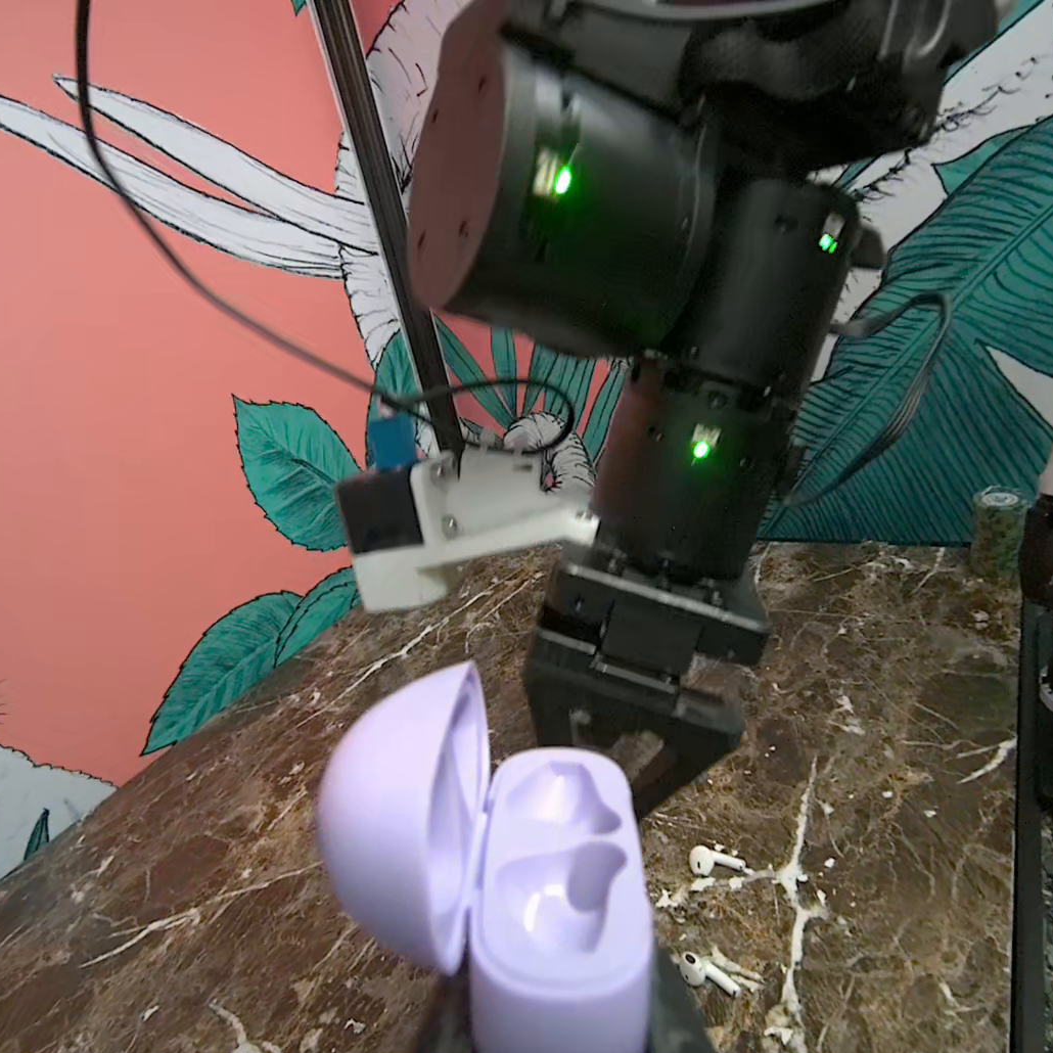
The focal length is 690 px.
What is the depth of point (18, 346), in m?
0.614
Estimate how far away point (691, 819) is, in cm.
47.0
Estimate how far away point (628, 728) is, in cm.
20.7
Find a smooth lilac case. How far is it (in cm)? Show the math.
Location: (423, 883)
Endpoints: (377, 704), (644, 1045)
Size in pixels = sqrt((644 - 377)^2 + (1045 - 704)^2) = 433 px
Physical size: about 4.6 cm
Distance = focal length * physical size / size in pixels = 690 * 4.6 / 433 = 7.3 cm
